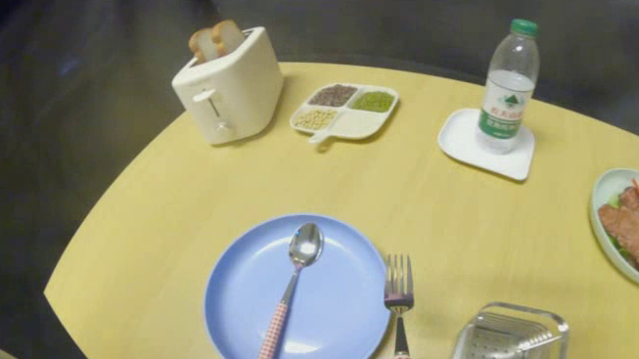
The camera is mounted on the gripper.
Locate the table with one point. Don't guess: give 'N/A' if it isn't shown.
459,209
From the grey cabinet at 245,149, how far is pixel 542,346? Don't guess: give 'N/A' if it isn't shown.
N/A
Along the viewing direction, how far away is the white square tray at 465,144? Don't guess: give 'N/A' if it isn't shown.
0.438 m
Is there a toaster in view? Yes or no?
yes
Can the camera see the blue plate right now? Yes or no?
yes
